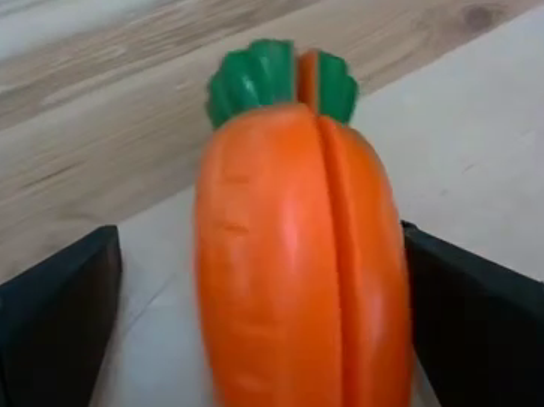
Figure out the distance from the fingertips to the carrot at 298,250. (Unit: inches) Just the number.
1.2

